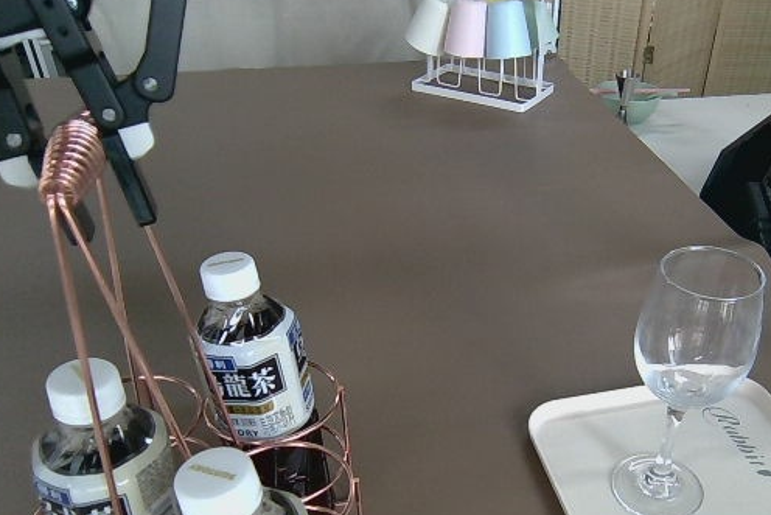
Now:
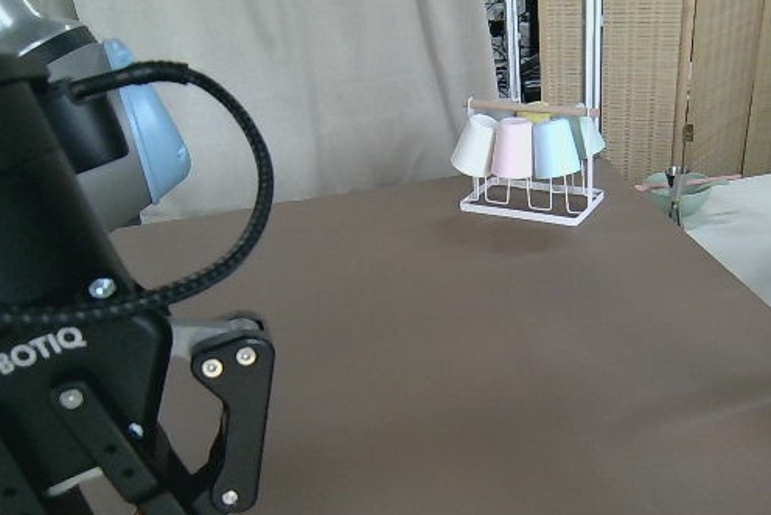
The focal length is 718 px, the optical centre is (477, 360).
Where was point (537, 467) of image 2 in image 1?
[451, 298]
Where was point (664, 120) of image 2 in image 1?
[626, 39]
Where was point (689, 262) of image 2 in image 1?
[624, 149]
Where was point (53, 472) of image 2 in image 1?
moved
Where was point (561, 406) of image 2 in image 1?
[482, 253]
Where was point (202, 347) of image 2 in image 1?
out of view
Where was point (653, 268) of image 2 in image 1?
[590, 152]
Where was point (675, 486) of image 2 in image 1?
[576, 320]
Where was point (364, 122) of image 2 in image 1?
[327, 10]
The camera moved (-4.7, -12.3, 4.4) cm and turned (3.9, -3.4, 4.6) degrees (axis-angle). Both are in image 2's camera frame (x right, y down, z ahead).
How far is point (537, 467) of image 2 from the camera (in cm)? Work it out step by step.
In image 1: (451, 298)
Lens distortion: small
With the camera's turn undone = (451, 298) rotated by (-3.9, 3.4, -4.6) degrees = (491, 348)
Disparity in y = 348 − 467 = -119 px
Pixels from centre = 348 − 360 = -12 px
Depth = (focal length × move down − pixels from centre × move ahead) ÷ disparity = (718 × (-12.3) − (-12) × 4.4) ÷ (-119) = (-8831.4 − (-52.8)) ÷ (-119) = -8778.6 ÷ (-119) = 73.8 cm
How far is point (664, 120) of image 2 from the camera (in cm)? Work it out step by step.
In image 1: (626, 39)
Lens distortion: small
With the camera's turn undone = (626, 39) rotated by (-3.9, 3.4, -4.6) degrees = (642, 80)
Disparity in y = 80 − 120 = -40 px
Pixels from centre = 80 − 360 = -280 px
Depth = (focal length × move down − pixels from centre × move ahead) ÷ disparity = (718 × (-12.3) − (-280) × 4.4) ÷ (-40) = (-8831.4 − (-1232)) ÷ (-40) = -7599.4 ÷ (-40) = 190.0 cm
